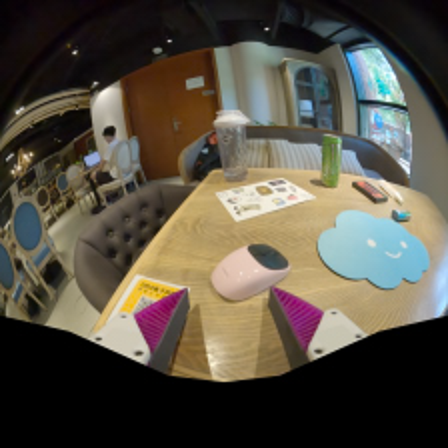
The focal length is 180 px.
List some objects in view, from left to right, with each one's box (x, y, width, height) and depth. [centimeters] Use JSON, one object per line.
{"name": "brown tufted armchair", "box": [74, 182, 120, 130], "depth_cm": 49.4}
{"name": "blue upholstered chair", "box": [128, 136, 18, 48], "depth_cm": 247.7}
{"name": "pink computer mouse", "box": [212, 244, 78, 56], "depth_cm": 20.2}
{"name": "clear plastic cup", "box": [214, 110, 36, 72], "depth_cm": 41.3}
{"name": "white sticker sheet", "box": [216, 178, 100, 44], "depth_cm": 40.4}
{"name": "striped cushion", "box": [246, 138, 24, 30], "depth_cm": 128.0}
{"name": "striped cushion", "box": [270, 140, 94, 36], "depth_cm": 114.8}
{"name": "green can", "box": [322, 134, 20, 54], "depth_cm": 36.5}

